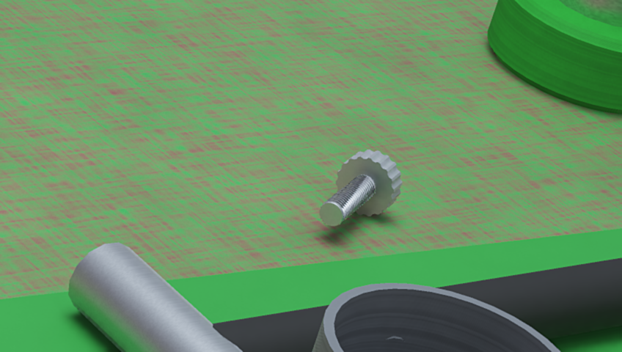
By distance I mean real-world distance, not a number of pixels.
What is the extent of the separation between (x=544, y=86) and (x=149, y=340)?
36.6cm

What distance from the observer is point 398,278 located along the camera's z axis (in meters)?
1.001

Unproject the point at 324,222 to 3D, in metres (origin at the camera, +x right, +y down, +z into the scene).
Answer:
(0.005, 0.017, 1.007)

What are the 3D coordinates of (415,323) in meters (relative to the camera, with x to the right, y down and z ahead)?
(0.030, 0.042, 0.773)

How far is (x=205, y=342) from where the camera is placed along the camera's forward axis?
86.6 cm

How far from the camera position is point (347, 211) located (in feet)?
3.307

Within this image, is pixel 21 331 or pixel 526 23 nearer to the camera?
pixel 21 331

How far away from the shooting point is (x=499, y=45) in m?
1.209

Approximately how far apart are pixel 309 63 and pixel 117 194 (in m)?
0.180

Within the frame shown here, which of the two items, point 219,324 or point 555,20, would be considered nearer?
point 219,324

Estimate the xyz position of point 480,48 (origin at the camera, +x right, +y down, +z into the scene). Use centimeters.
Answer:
(7.7, -5.7, 122.2)

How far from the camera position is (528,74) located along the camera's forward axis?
47.06 inches

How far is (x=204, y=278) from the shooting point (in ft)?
3.146

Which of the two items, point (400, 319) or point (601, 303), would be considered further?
point (601, 303)

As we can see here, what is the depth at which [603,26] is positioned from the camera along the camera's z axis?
1.190m

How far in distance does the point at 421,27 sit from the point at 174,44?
14.2 centimetres

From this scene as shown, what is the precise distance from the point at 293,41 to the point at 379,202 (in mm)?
156

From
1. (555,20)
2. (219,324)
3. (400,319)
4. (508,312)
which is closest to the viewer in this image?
(400,319)

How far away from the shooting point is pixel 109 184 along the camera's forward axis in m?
1.003

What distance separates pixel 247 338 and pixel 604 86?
354 mm

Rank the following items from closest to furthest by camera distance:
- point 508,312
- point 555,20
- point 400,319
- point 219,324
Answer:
point 400,319 < point 219,324 < point 508,312 < point 555,20

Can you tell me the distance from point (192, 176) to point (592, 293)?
0.523 feet

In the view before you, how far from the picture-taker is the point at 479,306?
77.0cm
